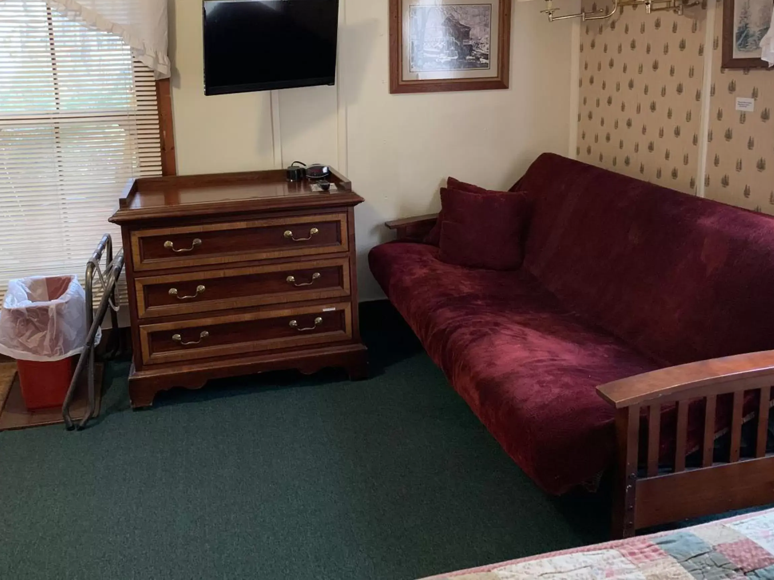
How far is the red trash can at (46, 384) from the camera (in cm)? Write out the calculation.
Opposite edges: (16, 365), (75, 365)
Actual span ~ 25.4 cm
Span in pixels = 75 - 16 = 59 px
Focal length ~ 730 px
Depth = focal length * actual span / span in pixels = 730 * 25.4 / 59 = 314.3 cm
